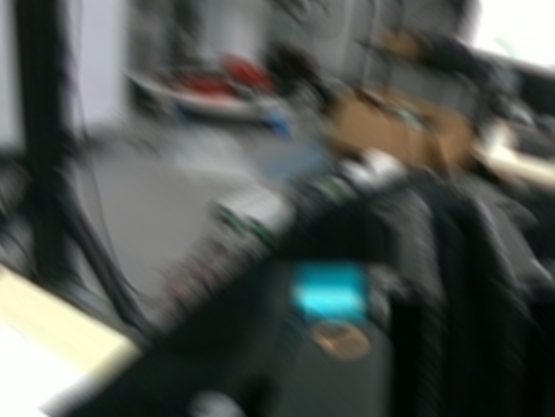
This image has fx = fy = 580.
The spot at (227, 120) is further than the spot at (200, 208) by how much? Around 0.84 metres
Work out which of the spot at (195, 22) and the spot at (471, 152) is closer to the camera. The spot at (471, 152)
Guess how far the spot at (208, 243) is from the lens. Around 2.00 metres
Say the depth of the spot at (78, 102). Around 2.35 metres
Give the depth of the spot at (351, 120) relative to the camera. Around 2.71 metres
